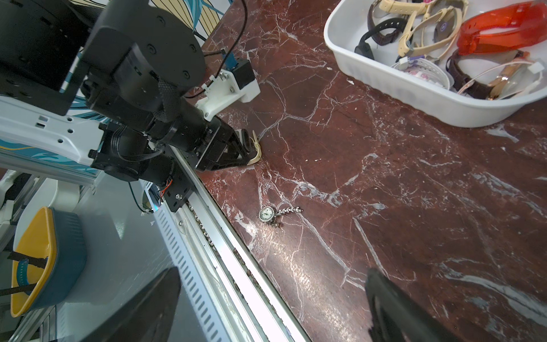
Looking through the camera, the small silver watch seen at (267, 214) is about 299 millimeters away.
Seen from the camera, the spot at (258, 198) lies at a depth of 327 millimeters.
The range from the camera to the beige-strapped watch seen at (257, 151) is 341 millimeters.
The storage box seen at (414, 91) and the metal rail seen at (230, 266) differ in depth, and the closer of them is the storage box.
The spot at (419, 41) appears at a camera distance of 252 millimeters.
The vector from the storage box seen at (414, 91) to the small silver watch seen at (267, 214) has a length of 236 millimeters.
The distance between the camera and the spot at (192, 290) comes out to 330 millimeters.
